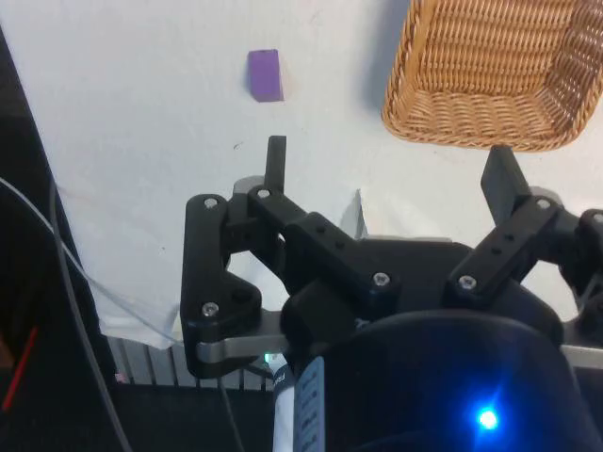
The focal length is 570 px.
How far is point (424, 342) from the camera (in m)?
0.112
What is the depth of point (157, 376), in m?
1.040
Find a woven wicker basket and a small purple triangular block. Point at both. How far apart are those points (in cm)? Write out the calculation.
Woven wicker basket: at (471, 131), depth ≈ 56.5 cm
Small purple triangular block: at (265, 74), depth ≈ 56.7 cm
Offset in the image plane ≈ 21.0 cm
Depth offset = 56.7 − 56.5 = 0.2 cm
Total distance = √(offset in the image plane² + depth offset²) = √(21.0² + 0.2²) = 21.0 cm
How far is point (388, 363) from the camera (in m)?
0.110
